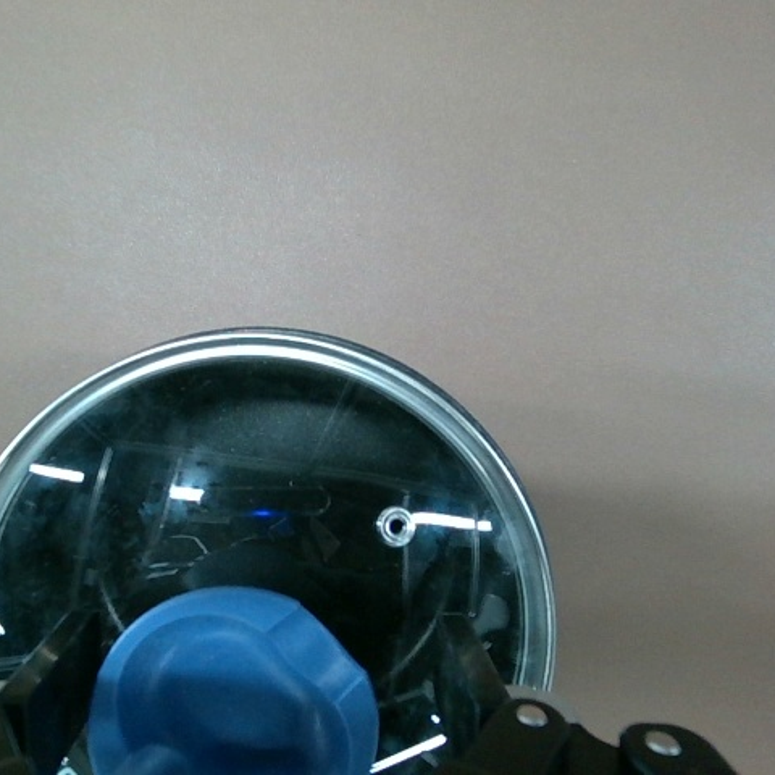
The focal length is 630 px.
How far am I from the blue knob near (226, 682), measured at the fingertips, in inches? approx. 1.3 inches
